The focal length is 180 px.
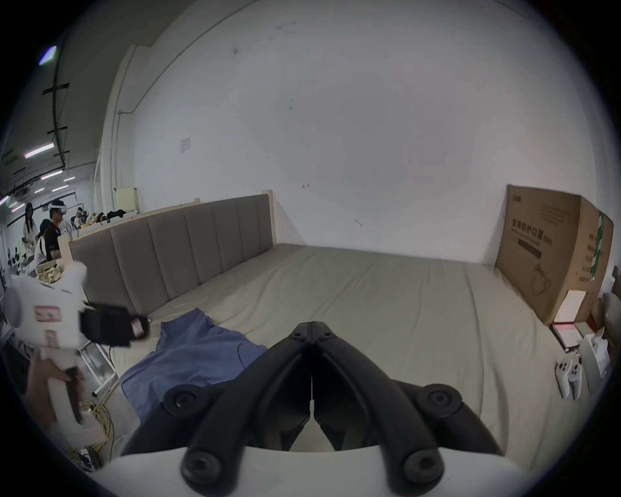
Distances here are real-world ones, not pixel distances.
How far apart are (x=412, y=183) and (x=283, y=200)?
81.8 cm

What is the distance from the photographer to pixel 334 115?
35.06 inches

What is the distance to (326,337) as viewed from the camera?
0.087 metres

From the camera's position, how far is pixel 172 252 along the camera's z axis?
60.3cm

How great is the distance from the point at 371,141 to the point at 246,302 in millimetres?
996

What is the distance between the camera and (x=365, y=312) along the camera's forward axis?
0.539 metres

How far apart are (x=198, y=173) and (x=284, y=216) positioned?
1.064 m

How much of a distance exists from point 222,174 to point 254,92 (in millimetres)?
723

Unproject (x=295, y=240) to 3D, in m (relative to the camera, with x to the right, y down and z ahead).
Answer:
(-0.106, -0.055, 1.271)

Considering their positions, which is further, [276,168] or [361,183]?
[276,168]

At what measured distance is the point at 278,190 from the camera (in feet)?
3.930

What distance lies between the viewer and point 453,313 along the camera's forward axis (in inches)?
18.21

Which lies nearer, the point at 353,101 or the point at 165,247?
the point at 165,247

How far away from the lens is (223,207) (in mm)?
837

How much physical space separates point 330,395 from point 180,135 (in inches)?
93.89

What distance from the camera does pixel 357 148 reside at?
2.992 feet

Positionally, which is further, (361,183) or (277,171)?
(277,171)

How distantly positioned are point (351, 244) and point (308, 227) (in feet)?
0.991

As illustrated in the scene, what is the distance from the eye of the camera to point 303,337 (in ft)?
0.290

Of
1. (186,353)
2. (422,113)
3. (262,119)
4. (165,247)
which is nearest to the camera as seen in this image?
(186,353)

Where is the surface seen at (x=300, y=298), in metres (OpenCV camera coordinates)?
(-0.035, 0.176, 0.635)

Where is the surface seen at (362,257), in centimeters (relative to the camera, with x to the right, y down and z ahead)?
(28.3, 4.8, 96.8)

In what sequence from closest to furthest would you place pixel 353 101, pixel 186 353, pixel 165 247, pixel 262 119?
pixel 186 353, pixel 165 247, pixel 353 101, pixel 262 119
